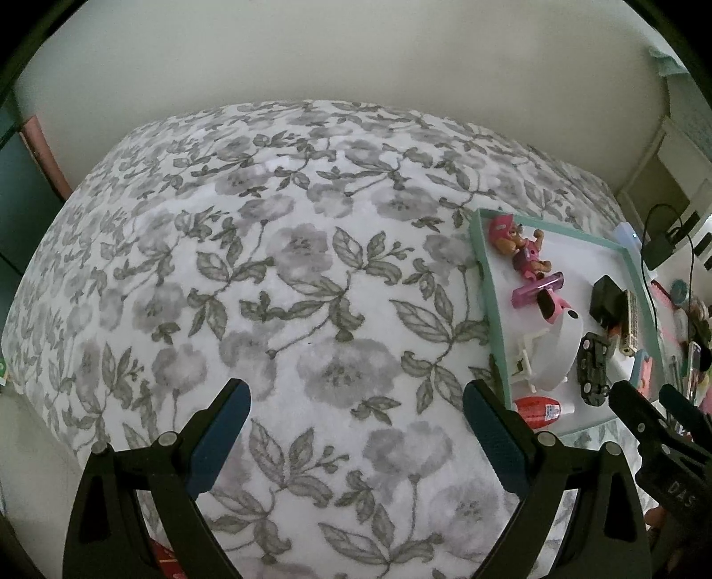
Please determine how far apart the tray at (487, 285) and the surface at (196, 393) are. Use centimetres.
27.4 centimetres
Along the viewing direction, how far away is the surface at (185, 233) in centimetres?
27.2 centimetres
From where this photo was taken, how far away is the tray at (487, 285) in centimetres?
22.8 centimetres
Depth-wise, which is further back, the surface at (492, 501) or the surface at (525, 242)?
the surface at (525, 242)
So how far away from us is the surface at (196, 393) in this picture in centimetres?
19.6 centimetres
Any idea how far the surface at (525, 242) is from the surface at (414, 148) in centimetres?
21.6 centimetres
